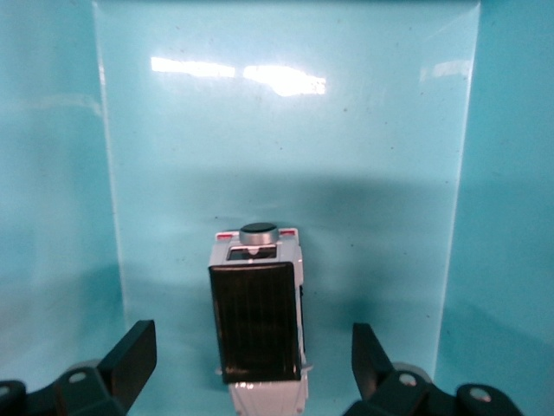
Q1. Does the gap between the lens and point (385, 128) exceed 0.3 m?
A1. No.

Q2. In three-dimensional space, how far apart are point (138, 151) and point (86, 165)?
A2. 0.031 m.

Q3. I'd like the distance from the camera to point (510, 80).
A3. 0.167 m.

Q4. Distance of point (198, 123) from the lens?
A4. 0.203 m.

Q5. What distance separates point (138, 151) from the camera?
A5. 0.207 m.

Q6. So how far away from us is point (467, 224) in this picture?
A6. 0.203 m.

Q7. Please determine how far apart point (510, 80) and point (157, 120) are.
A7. 0.195 m.

